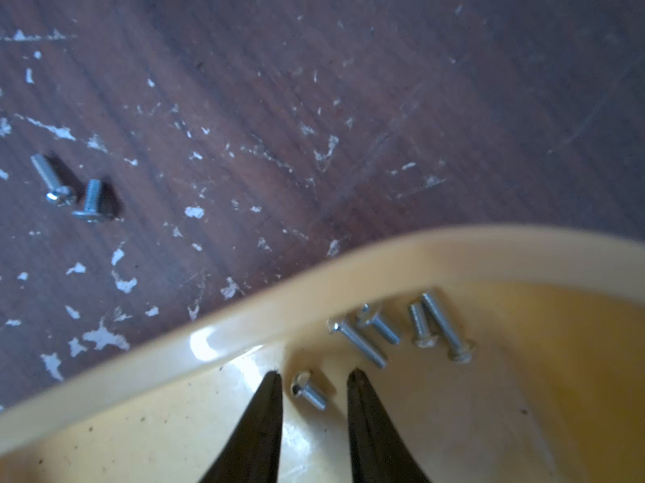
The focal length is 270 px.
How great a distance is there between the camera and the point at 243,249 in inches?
3.99

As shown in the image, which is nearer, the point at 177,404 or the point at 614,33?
the point at 614,33

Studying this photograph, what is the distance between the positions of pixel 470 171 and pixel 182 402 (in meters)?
0.134

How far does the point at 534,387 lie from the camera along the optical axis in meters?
0.094

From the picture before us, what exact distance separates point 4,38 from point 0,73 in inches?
0.54

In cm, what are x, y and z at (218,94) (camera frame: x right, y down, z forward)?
(-3.9, -5.1, 9.9)

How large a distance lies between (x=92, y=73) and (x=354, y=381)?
0.149 meters

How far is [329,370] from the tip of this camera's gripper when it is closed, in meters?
0.009

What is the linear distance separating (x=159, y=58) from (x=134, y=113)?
2.2cm

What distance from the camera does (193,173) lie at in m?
0.102

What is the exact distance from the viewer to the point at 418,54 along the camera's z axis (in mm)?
91

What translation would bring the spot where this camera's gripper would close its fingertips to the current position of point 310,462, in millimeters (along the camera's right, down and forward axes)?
(-1, 28, 7)

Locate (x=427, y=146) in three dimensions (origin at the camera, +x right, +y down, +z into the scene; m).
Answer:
(0.035, -0.030, 0.093)

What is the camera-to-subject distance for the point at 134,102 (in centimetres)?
10.2

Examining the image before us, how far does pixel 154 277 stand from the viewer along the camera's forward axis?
0.348 feet

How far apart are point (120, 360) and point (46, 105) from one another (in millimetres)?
104

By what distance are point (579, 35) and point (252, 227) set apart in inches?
4.69

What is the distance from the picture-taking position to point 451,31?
90mm

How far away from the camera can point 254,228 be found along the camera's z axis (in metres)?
0.101

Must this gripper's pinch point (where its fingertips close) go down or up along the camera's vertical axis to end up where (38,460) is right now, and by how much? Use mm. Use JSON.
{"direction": "down", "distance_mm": 41}

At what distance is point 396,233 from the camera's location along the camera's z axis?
0.314ft

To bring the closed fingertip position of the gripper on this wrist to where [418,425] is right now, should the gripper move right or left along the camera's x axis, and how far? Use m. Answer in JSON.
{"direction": "right", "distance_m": 0.038}

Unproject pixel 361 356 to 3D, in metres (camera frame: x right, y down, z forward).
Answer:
(0.014, 0.038, 0.098)
